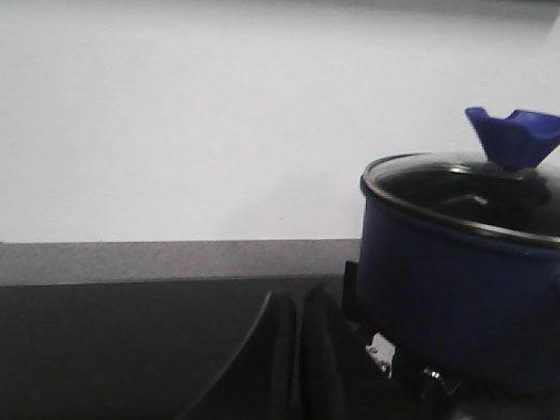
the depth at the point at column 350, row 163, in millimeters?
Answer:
approx. 579 mm
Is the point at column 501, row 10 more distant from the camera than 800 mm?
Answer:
no
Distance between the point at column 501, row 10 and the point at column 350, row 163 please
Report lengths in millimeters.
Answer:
approx. 229 mm
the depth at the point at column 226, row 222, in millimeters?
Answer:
approx. 583 mm
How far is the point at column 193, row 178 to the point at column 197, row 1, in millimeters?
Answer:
approx. 177 mm
